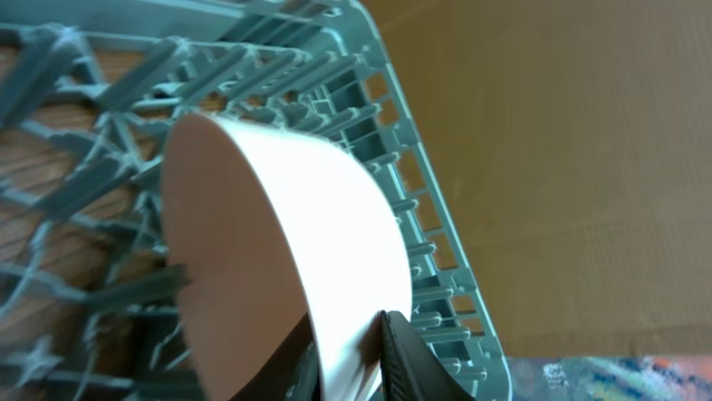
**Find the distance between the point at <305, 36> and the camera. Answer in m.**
From where the picture was taken, the point at <305, 36> is about 0.385 meters away.

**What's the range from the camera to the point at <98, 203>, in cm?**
The distance between the lens and the point at <98, 203> is 20.0 centimeters.

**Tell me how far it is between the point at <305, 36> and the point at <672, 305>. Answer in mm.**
A string stretched from the point at <305, 36> to the point at <672, 305> would measure 600 millimeters.

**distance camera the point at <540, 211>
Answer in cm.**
The range from the camera to the point at <540, 211> is 53.8 centimeters.

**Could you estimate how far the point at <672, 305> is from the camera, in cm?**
From the lens, the point at <672, 305> is about 49.6 centimeters away.

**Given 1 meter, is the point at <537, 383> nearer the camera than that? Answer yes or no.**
Yes.

